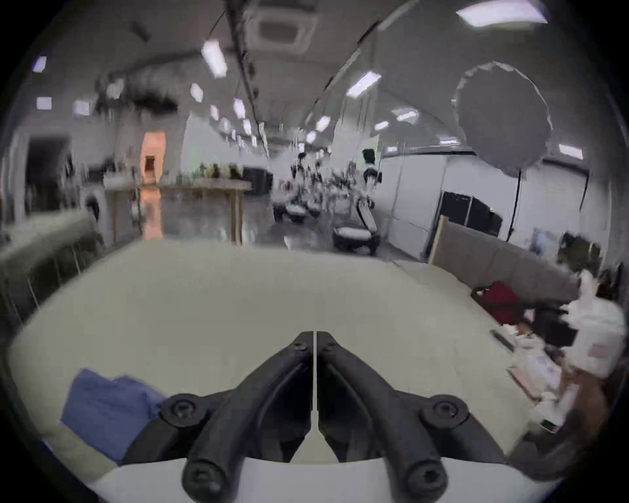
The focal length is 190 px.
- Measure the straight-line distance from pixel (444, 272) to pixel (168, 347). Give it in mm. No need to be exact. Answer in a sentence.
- The segment joining pixel (444, 272) and pixel (168, 347) has a length of 1601 mm.
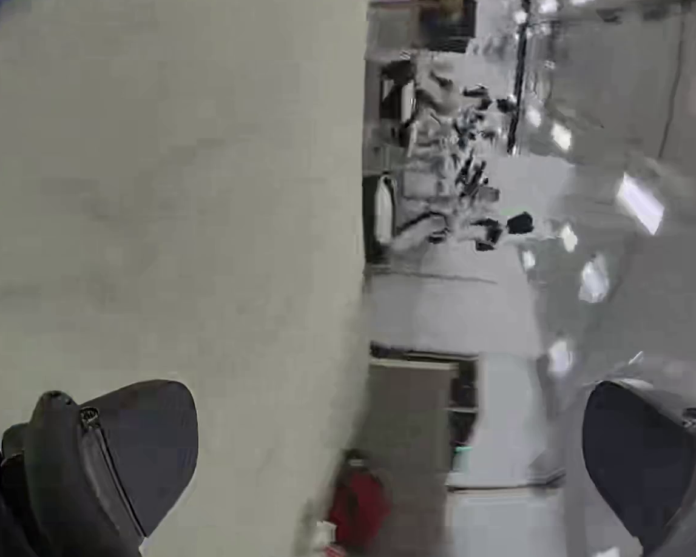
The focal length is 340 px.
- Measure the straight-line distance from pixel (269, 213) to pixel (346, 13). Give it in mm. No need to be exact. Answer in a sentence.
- The segment joining pixel (269, 213) and pixel (346, 13) has a length of 551 mm.
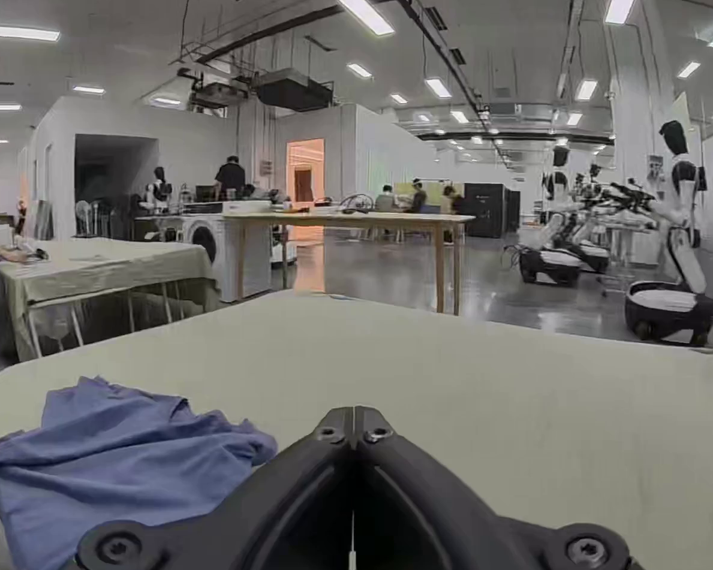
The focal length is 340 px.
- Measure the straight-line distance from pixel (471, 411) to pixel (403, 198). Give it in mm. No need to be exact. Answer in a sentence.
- The segment joining pixel (471, 411) and pixel (403, 198) has a length of 6418 mm.
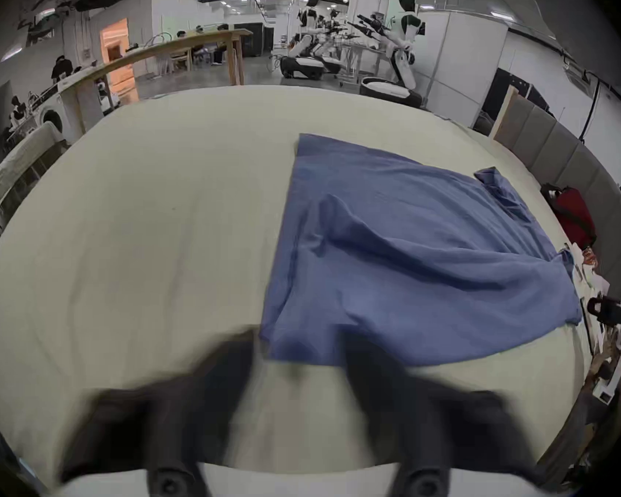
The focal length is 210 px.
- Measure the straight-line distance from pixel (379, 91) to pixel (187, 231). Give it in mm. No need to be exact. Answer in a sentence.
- The segment joining pixel (379, 91) and pixel (187, 231) has a length of 2356 mm.
